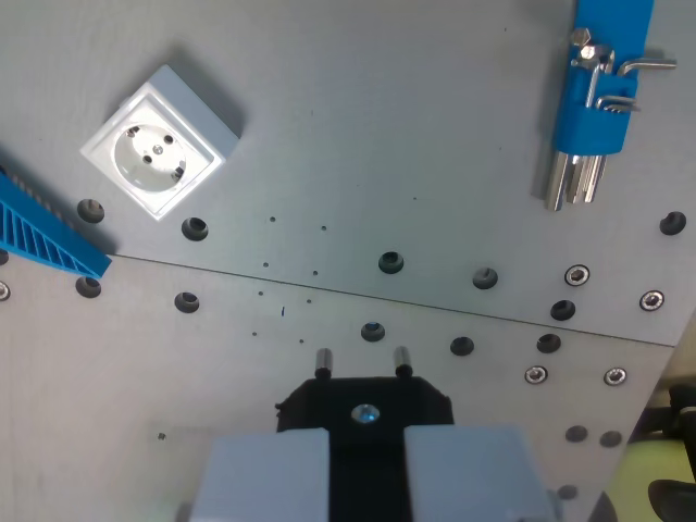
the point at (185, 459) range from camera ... 0.553 metres.
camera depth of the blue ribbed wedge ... 0.424 metres.
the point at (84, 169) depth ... 0.440 metres.
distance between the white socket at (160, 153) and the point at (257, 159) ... 0.063 metres.
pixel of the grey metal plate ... (413, 140)
